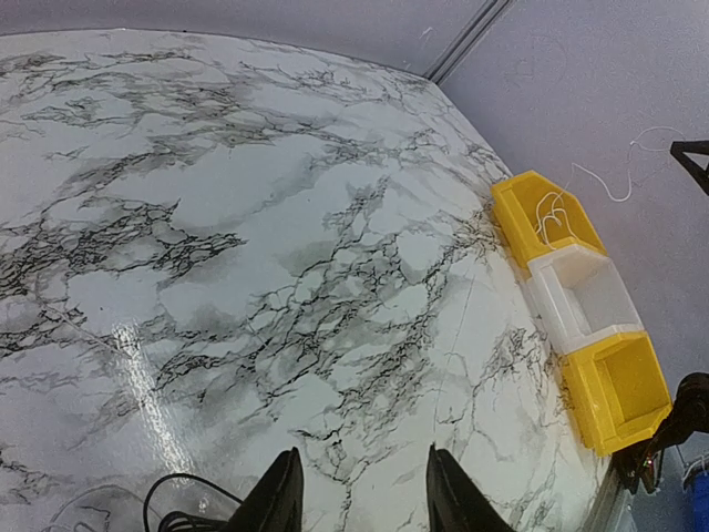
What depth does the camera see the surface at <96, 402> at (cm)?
15.1
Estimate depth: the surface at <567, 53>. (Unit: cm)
54.9
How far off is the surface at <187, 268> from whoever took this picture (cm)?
22.0
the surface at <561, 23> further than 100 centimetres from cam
no
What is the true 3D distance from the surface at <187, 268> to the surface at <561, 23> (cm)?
75.3
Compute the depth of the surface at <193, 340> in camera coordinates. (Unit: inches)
7.8
